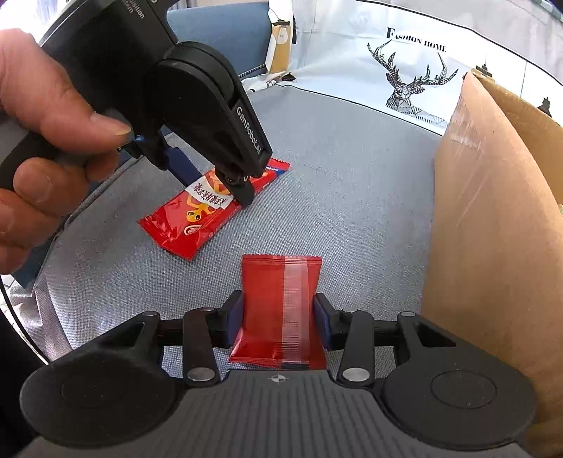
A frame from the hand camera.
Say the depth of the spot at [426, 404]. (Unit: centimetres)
4.2 centimetres from the camera.
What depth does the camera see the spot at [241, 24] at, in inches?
Approximately 12.9 inches.
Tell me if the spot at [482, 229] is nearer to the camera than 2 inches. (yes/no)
No
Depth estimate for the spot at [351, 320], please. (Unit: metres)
Somewhere near 0.092 metres.
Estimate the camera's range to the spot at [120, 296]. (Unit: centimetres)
Roughly 16.7 centimetres.
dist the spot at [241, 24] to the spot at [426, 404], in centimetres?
Just about 49.0 centimetres.
